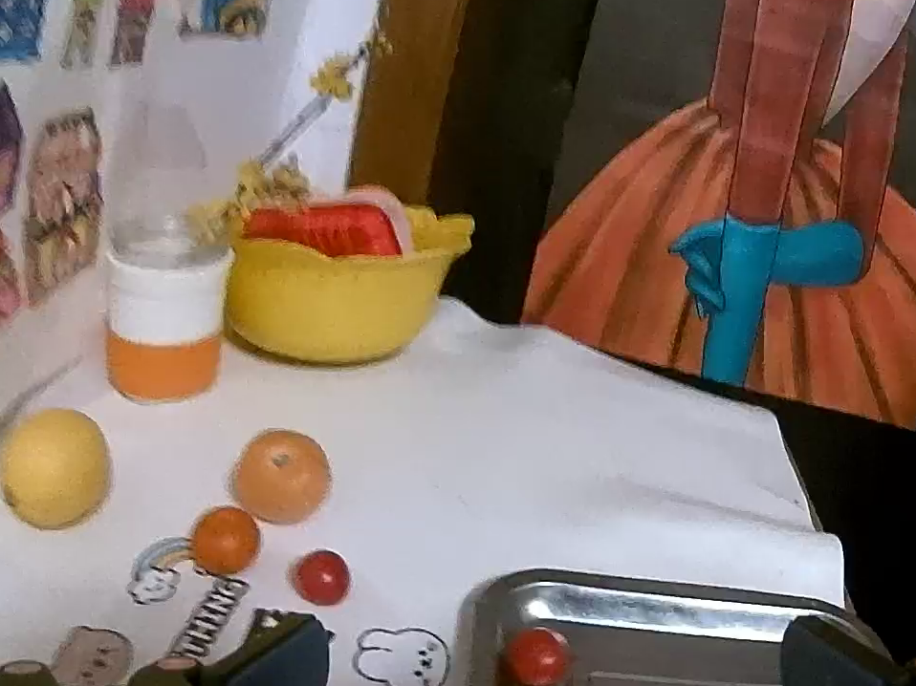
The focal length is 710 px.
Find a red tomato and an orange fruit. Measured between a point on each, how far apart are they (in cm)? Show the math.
Red tomato: pixel (534, 655), depth ~ 28.2 cm
Orange fruit: pixel (285, 470), depth ~ 32.4 cm
Difference across the image ~ 14.2 cm
Depth difference = 32.4 - 28.2 = 4.2 cm
Distance = sqrt(difference across the image**2 + depth difference**2) = sqrt(14.2**2 + 4.2**2) = 14.8 cm
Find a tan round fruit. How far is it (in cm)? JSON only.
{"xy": [56, 465], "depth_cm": 26.6}
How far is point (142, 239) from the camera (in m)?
0.369
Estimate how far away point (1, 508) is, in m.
0.278
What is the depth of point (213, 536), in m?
0.288
